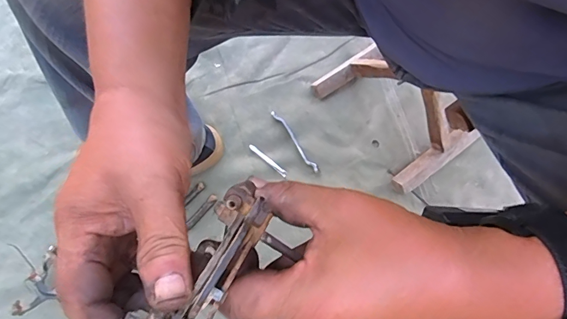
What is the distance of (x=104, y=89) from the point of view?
0.223 m

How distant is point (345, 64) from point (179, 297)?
0.678 meters

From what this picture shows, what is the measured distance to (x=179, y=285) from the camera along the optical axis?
0.605 feet

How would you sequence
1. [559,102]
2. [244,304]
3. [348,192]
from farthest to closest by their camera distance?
[559,102]
[348,192]
[244,304]

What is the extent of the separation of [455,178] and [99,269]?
0.684m

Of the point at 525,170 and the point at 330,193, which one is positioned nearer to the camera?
the point at 330,193

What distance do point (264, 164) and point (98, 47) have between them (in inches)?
20.68

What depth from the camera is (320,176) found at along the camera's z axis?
2.448ft

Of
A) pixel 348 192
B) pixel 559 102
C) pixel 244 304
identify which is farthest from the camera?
pixel 559 102

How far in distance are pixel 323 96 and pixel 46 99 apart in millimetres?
517

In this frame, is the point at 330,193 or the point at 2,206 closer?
the point at 330,193

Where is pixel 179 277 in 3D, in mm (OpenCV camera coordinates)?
(-47, 54, 187)

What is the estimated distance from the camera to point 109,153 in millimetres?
203

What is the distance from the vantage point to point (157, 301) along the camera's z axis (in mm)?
178

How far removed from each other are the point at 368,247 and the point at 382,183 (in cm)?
55.2

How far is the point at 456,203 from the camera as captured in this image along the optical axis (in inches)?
29.45

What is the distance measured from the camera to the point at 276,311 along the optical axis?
191mm

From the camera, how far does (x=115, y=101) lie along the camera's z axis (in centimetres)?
21.7

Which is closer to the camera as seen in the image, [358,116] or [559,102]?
[559,102]

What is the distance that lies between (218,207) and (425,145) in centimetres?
63.5

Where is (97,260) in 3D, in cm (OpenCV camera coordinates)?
(-9.4, 5.1, 20.6)

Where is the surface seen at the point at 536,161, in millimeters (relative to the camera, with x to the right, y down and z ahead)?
(209, 2, 351)

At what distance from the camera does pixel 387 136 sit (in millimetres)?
774
